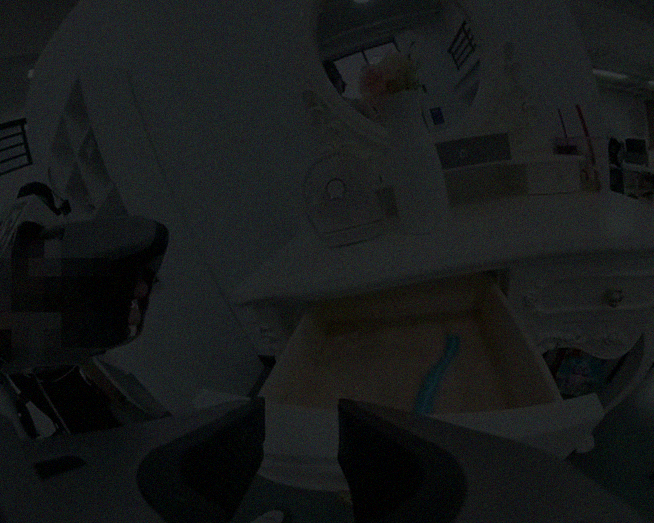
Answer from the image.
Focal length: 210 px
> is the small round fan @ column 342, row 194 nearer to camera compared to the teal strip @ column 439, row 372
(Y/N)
N
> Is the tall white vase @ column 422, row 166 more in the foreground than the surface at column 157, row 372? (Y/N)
Y
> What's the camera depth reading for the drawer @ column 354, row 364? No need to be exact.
329mm
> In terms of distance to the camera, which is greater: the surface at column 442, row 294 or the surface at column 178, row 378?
The surface at column 178, row 378
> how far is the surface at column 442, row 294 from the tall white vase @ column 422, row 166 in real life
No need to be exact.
218mm
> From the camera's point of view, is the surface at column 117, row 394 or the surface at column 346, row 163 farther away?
The surface at column 117, row 394
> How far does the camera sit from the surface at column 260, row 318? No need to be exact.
434mm
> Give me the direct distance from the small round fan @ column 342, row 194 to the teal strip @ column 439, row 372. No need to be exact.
345mm
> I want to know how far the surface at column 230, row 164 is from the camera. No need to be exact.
758mm
